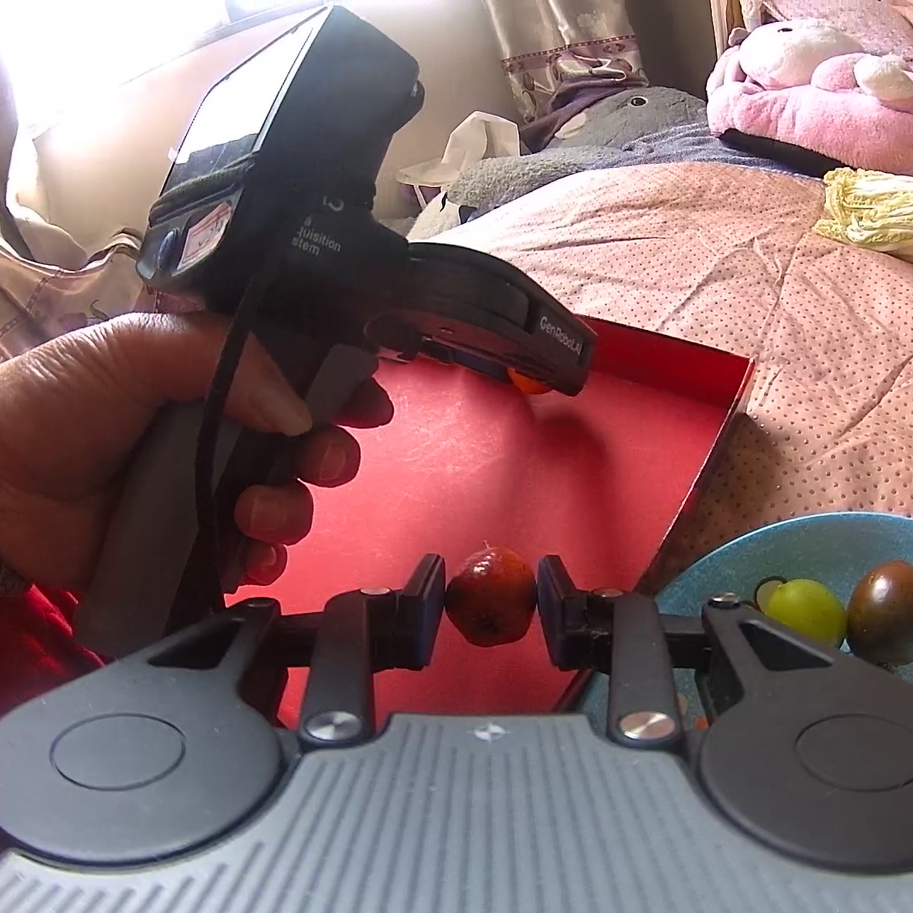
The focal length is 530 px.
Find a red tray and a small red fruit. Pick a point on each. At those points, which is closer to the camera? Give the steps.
Red tray: pixel (492, 461), depth ≈ 25.7 cm
Small red fruit: pixel (490, 597), depth ≈ 12.9 cm
Compare the depths: 12.9 < 25.7
Answer: small red fruit
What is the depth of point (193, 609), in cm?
12.5
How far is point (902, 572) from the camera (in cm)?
13.8
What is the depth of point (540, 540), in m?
0.22
